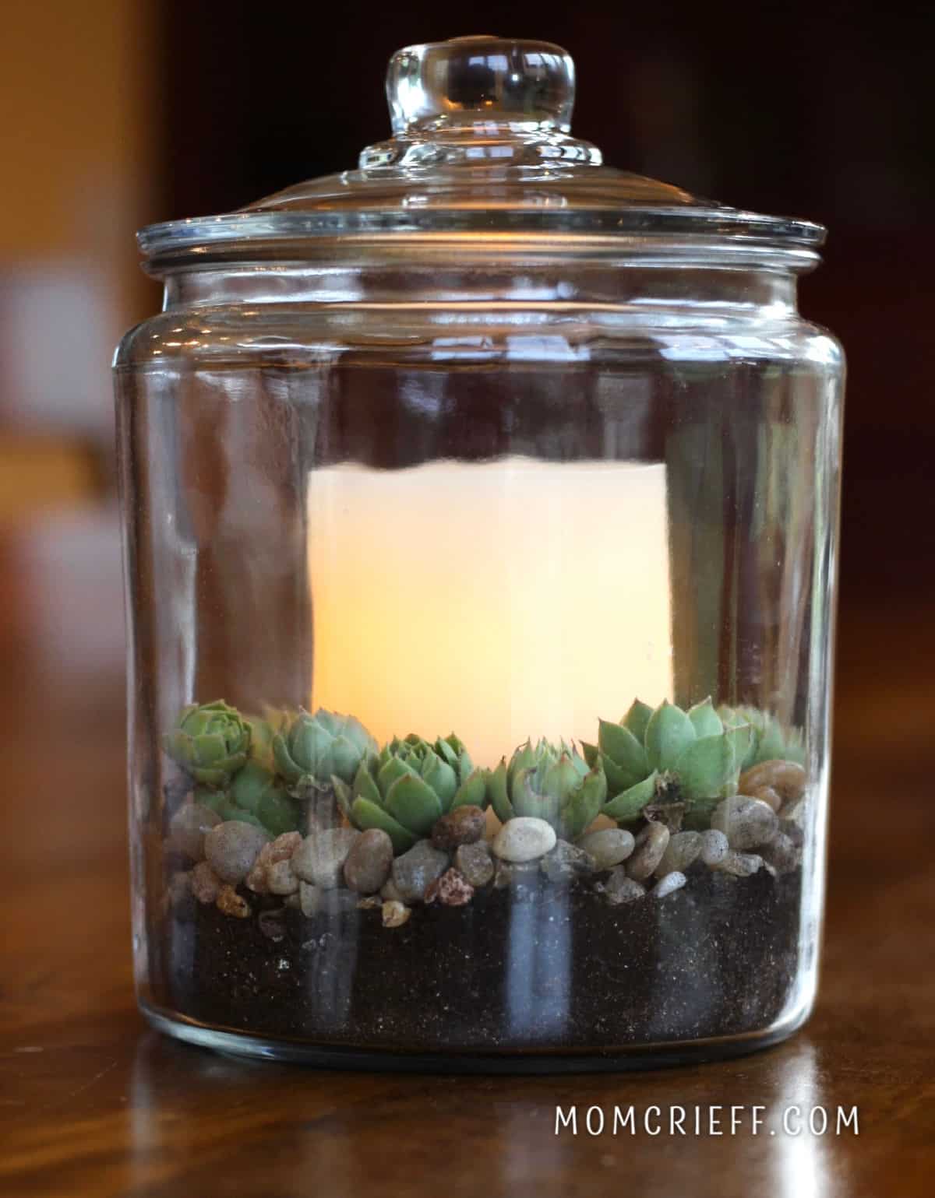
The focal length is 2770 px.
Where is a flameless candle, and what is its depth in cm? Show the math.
Location: (492, 598)
Endpoints: (312, 598), (668, 595)
Span in pixels = √((668 − 312)² + (598 − 595)²) = 356 px
Actual span ≈ 7.7 cm
Depth = focal length × actual span / span in pixels = 2770 × 7.7 / 356 = 59.9 cm
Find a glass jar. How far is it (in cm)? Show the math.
Location: (482, 599)
Endpoints: (475, 1066), (482, 39)
Span in pixels = √((482 − 475)² + (1066 − 39)²) = 1027 px
Actual span ≈ 22.4 cm
Depth = focal length × actual span / span in pixels = 2770 × 22.4 / 1027 = 60.4 cm
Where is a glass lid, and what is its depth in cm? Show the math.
Location: (475, 170)
Endpoints: (139, 237), (820, 228)
Span in pixels = √((820 − 139)² + (237 − 228)²) = 681 px
Actual span ≈ 15.1 cm
Depth = focal length × actual span / span in pixels = 2770 × 15.1 / 681 = 61.4 cm
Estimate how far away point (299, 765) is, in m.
0.598
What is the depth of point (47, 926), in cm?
72.2
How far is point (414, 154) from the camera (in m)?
0.630
